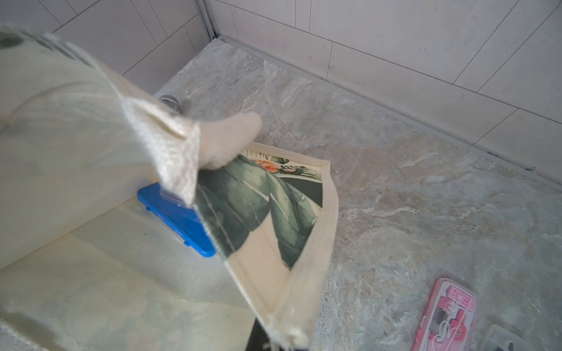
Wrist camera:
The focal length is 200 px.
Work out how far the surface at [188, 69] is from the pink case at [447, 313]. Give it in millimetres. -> 748 mm
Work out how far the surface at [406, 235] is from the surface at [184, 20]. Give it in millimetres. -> 759 mm
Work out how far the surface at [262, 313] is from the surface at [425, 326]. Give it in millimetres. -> 339 mm
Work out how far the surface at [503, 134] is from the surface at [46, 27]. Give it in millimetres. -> 883 mm
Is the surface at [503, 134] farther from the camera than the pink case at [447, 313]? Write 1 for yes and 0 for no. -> 1
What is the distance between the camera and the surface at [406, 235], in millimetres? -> 331 mm
